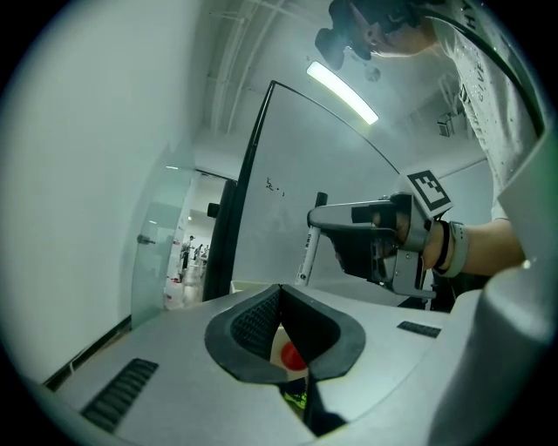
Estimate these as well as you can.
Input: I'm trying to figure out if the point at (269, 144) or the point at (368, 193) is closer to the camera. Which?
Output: point at (269, 144)
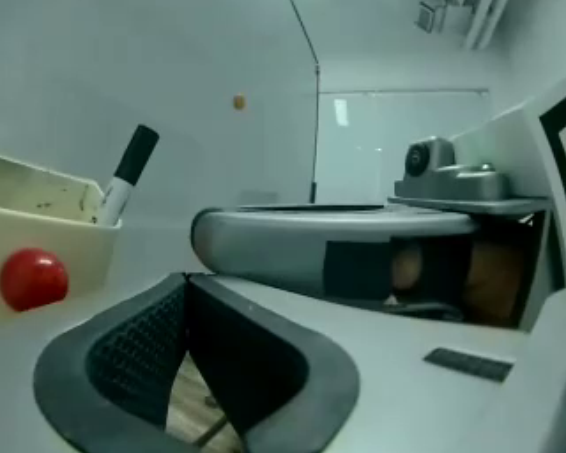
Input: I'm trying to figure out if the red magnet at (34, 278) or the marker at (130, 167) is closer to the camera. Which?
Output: red magnet
